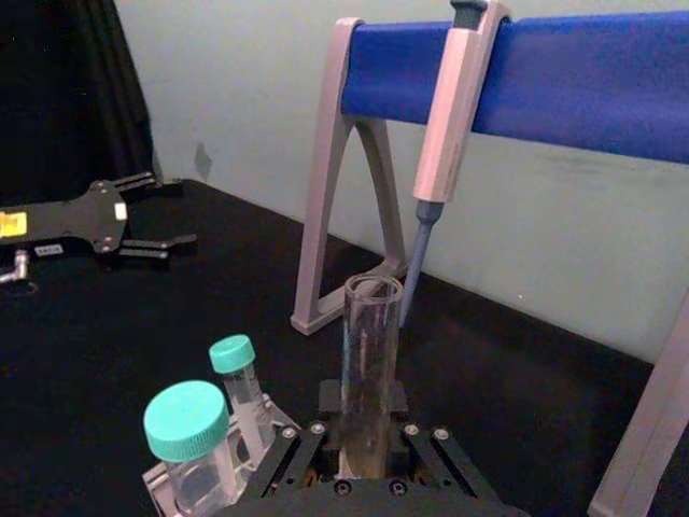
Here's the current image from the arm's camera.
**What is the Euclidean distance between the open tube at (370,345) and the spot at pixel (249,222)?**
approx. 0.573 m

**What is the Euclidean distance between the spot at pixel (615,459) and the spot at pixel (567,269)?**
approx. 0.193 m

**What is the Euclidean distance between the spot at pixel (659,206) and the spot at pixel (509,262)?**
approx. 0.139 m

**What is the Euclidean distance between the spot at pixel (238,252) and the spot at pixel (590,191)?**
approx. 0.422 m

